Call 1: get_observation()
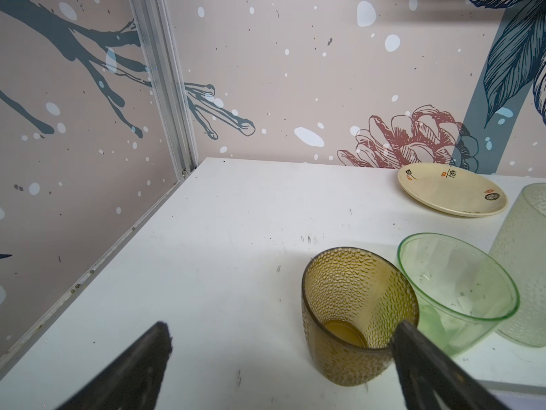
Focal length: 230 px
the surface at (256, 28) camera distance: 15 inches
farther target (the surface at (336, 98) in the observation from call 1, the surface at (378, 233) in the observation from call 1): The surface at (336, 98) in the observation from call 1
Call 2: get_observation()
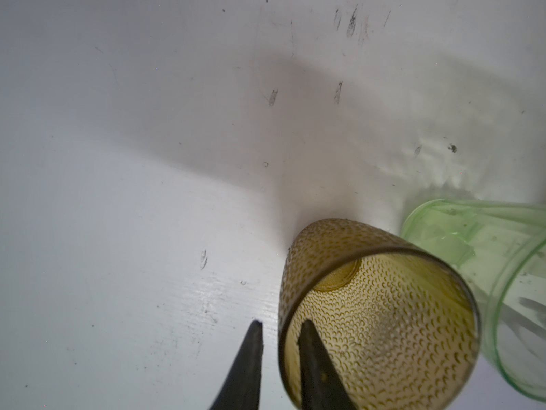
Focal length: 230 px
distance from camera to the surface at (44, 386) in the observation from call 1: 7 inches
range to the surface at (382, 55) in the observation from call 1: 15 inches
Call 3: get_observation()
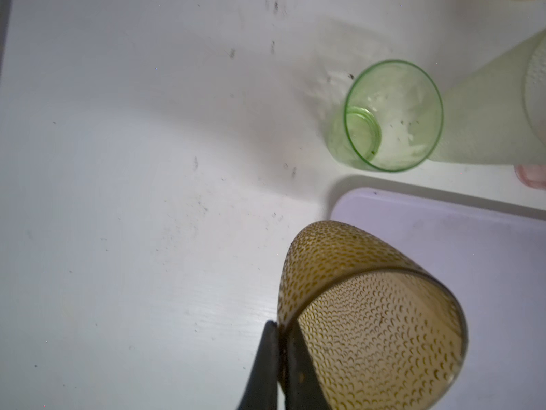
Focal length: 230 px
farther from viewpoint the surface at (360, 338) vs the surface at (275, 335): The surface at (360, 338)
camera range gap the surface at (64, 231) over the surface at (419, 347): 5 inches
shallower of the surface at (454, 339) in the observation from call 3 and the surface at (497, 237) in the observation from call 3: The surface at (454, 339) in the observation from call 3
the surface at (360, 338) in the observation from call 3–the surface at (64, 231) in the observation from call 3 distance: 11 inches
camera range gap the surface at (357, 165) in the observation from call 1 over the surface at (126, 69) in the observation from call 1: 4 inches
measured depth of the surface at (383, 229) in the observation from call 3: 9 inches
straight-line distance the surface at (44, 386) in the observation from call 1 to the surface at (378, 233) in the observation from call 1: 14 inches
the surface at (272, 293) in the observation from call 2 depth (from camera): 6 inches
